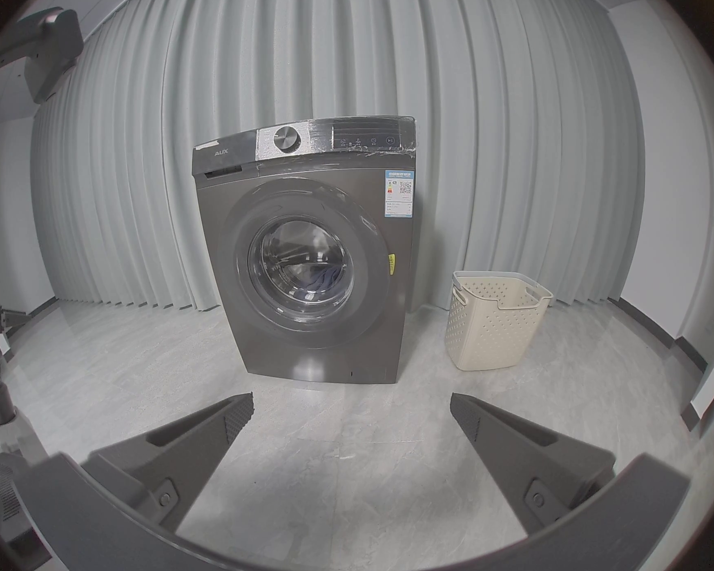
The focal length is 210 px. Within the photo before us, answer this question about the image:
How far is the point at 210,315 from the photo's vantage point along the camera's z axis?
1.190m

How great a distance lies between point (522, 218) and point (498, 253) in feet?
0.806

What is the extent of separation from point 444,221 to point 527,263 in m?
0.620

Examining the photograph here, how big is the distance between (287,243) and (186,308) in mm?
1225

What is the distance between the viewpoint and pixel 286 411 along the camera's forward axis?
2.101 ft

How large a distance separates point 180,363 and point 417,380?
1.093m

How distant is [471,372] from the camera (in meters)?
0.788

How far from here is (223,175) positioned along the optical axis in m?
0.455

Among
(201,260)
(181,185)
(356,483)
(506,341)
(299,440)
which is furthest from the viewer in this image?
(201,260)

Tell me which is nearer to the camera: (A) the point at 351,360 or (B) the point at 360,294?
(B) the point at 360,294

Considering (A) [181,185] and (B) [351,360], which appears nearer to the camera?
(B) [351,360]

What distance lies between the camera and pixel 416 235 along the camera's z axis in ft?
3.405

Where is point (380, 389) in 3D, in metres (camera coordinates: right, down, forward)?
(0.092, 0.388, 0.739)

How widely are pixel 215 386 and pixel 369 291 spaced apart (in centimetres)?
73.3

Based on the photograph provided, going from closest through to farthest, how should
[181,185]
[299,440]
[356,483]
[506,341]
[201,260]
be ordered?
[356,483] < [299,440] < [506,341] < [181,185] < [201,260]

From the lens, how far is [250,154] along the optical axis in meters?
0.427

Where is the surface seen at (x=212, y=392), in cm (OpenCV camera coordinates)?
(-57.1, 42.6, 67.2)

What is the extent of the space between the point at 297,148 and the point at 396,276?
40.1 cm

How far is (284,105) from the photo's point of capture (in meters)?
0.782

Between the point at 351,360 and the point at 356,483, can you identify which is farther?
the point at 351,360

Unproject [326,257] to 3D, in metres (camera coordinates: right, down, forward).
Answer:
(-0.100, -0.094, 0.690)

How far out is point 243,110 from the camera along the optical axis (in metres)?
0.795

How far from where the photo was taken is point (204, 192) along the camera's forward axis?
472mm
